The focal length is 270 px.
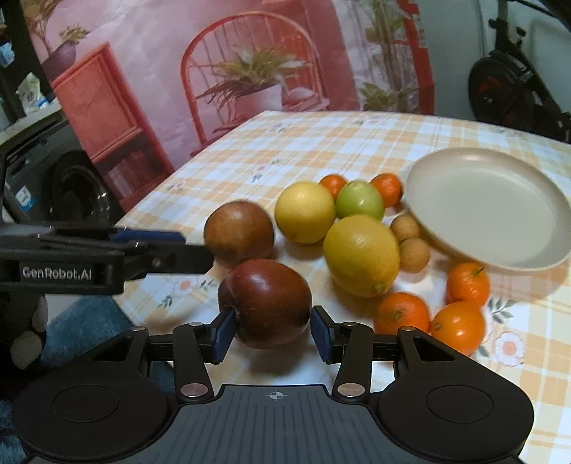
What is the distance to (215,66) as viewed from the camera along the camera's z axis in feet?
1.918

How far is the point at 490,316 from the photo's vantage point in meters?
0.141

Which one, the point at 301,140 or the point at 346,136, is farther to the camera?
the point at 301,140

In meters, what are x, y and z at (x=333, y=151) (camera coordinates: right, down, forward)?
(0.090, -0.149, 0.377)

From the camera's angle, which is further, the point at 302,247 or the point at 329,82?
the point at 329,82

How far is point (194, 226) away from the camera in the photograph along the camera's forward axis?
34.2cm

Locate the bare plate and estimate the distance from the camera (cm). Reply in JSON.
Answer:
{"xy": [489, 211], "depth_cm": 19.8}

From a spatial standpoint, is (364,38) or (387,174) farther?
(364,38)

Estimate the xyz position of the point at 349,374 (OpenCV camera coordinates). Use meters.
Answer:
(0.020, 0.033, 0.063)

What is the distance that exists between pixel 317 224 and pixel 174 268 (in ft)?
0.419

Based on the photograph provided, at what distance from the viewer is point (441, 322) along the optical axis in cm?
12.8

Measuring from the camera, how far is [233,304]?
0.137 metres

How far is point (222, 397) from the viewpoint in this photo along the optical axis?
0.178 ft

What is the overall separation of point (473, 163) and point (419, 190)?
9.4 cm

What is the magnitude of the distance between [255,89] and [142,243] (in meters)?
0.699

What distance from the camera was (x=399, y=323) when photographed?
0.140m

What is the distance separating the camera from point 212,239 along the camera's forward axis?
22.8 centimetres

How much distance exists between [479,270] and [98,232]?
28.1 centimetres

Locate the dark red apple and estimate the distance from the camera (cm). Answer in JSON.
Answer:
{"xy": [265, 301], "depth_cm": 12.9}
